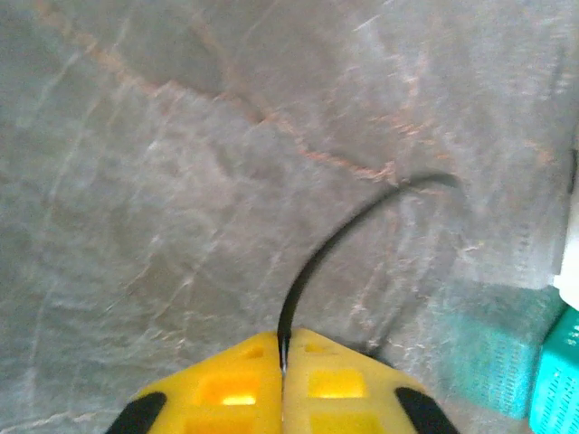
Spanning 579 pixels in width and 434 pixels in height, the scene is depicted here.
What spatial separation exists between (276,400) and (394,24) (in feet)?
0.34

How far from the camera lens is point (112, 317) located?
0.08 m

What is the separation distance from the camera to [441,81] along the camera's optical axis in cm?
12.6

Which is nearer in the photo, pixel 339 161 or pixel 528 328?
pixel 339 161

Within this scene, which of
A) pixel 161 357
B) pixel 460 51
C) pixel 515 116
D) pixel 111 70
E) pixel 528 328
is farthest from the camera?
pixel 528 328

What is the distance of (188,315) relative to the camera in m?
0.09

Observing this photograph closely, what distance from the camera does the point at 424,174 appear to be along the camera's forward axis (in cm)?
13.8

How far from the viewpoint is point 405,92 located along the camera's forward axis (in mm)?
116

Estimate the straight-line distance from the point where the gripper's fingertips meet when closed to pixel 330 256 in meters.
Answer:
0.04

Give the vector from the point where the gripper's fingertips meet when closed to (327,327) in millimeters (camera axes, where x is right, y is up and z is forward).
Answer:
(14, -5, 35)

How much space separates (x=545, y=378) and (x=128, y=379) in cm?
46.8

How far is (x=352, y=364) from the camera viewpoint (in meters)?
0.07

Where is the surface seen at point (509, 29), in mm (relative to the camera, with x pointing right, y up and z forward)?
(92, 77, 144)

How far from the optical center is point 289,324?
0.11 meters

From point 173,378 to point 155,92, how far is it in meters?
0.06

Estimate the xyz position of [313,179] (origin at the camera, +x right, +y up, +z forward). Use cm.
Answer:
(0.8, 1.1, 10.2)

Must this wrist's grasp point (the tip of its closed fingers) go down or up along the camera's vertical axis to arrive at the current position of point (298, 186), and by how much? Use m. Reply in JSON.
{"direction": "up", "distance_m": 0.043}

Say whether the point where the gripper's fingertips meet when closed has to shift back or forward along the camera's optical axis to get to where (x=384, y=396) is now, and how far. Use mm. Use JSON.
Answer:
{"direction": "back", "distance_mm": 34}

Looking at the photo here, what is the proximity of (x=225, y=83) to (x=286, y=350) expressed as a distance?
0.06 meters

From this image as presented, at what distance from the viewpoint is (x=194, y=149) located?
7.8 cm

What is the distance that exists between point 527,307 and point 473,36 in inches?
10.20

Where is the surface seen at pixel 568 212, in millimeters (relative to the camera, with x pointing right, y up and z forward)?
(218, 4, 272)

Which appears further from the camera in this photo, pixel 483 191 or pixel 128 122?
pixel 483 191

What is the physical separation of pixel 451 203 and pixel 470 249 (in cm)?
4.3

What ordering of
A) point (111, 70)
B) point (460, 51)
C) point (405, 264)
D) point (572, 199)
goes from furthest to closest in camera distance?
point (572, 199) → point (405, 264) → point (460, 51) → point (111, 70)

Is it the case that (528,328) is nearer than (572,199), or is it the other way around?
(572,199)

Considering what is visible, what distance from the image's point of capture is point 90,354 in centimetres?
7.7
